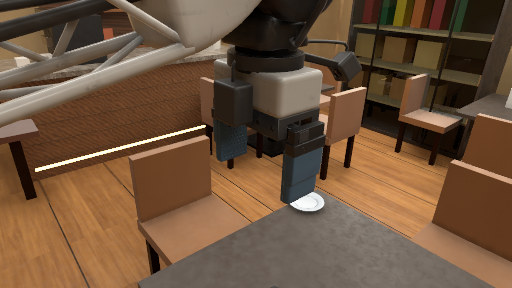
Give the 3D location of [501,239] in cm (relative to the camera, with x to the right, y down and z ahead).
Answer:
(126.7, 49.3, 170.5)

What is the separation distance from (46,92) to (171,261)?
1632 mm

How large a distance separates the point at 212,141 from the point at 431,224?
2.692m

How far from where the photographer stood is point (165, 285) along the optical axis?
1181 mm

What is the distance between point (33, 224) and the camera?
258.6 centimetres

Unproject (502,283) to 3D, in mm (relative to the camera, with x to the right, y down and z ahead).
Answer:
(1172, 663, 1571)

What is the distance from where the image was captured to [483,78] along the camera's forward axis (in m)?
3.379

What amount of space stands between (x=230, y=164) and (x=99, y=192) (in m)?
1.257

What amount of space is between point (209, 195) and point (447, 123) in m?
2.762

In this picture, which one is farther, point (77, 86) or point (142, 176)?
point (142, 176)

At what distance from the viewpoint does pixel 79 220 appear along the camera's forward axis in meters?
2.644

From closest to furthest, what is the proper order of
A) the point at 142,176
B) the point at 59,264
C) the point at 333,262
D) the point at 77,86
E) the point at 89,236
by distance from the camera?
1. the point at 77,86
2. the point at 333,262
3. the point at 142,176
4. the point at 59,264
5. the point at 89,236

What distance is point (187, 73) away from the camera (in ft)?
12.531

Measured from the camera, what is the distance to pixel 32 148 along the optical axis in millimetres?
3042

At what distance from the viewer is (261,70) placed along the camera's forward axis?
0.270 m

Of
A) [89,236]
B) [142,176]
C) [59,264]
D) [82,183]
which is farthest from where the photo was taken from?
[82,183]

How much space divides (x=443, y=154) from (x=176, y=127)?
3.173 meters

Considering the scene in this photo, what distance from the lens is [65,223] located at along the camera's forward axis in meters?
2.607

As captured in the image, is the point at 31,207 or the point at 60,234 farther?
the point at 31,207

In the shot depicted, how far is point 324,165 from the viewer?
323.1cm

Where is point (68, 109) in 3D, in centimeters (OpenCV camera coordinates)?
(-177.6, -32.7, 312.9)

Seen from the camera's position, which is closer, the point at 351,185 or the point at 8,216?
the point at 8,216

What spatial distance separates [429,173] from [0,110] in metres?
3.873
